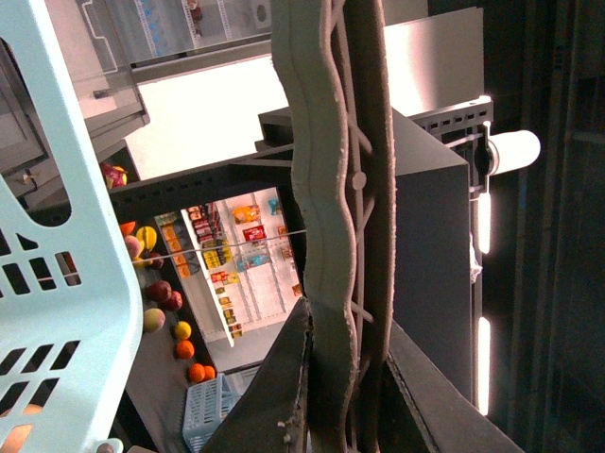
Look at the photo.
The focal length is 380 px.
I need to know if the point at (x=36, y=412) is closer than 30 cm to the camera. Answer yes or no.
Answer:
Yes
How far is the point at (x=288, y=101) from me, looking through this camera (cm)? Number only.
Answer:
6.9
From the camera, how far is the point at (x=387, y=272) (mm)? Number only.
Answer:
72
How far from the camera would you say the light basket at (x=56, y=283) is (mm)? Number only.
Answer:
251
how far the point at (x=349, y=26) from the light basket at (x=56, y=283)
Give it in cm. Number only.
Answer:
26.4
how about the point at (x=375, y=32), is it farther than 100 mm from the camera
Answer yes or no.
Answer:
No
